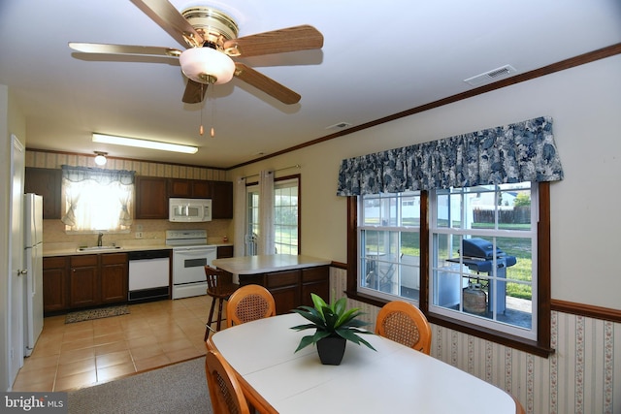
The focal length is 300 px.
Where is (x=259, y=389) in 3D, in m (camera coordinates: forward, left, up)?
(1.28, 0.22, -0.78)

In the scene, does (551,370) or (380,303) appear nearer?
(551,370)

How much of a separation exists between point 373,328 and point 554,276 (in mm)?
1655

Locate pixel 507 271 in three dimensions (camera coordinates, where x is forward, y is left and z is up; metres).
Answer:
(2.22, -1.47, -0.48)

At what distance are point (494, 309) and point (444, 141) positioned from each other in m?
1.37

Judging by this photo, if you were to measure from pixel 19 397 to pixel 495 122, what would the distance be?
4.07 m

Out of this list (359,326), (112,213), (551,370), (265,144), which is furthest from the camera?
(112,213)

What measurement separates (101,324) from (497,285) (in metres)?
4.62

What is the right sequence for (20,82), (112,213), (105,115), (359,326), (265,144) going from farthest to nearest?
(112,213)
(265,144)
(105,115)
(20,82)
(359,326)

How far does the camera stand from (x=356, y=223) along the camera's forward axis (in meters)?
3.39

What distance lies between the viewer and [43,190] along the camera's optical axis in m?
4.41

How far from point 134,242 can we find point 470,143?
5.43 meters

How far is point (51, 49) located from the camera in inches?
71.0

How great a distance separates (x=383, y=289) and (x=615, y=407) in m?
1.78

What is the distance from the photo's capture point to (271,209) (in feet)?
15.5

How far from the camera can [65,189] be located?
4.66m

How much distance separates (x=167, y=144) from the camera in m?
4.07

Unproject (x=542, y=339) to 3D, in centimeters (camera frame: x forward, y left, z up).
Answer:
(195, -151, -86)

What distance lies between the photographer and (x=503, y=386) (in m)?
2.12

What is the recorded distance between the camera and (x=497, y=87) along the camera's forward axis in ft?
7.18

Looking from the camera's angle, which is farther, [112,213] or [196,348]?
[112,213]

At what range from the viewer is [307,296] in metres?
3.54

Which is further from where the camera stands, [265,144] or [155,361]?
[265,144]
